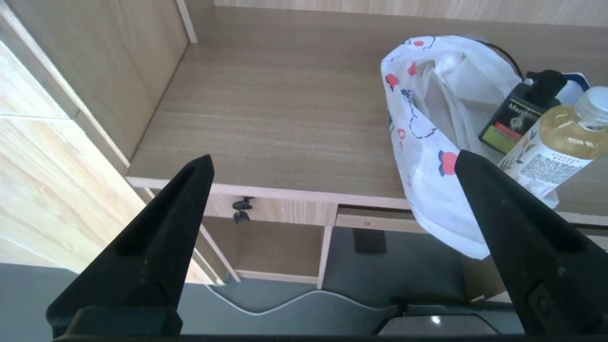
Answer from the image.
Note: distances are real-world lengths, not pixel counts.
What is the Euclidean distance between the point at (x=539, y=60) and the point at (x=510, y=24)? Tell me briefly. Looks like 12.4 cm.
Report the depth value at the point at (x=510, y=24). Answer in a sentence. I'd say 68.6 cm.
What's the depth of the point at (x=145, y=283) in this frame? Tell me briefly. Depth: 7.6 cm.
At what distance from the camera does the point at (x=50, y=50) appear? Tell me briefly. About 30.3 cm from the camera.
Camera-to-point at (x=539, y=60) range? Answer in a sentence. I'd say 62.2 cm.
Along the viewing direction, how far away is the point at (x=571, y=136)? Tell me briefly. Depth: 32.2 cm.
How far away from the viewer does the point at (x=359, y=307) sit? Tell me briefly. 100.6 cm, roughly.
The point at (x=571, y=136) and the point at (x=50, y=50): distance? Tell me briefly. 54.1 cm
